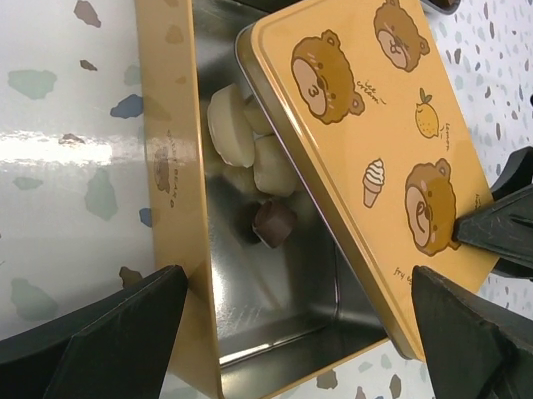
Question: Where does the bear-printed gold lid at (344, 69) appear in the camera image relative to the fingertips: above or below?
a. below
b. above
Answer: b

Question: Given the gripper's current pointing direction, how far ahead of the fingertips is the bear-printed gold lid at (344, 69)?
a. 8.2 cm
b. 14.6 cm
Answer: a

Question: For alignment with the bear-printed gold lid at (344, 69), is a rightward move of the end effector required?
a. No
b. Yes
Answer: b

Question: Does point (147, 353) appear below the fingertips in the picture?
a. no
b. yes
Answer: b

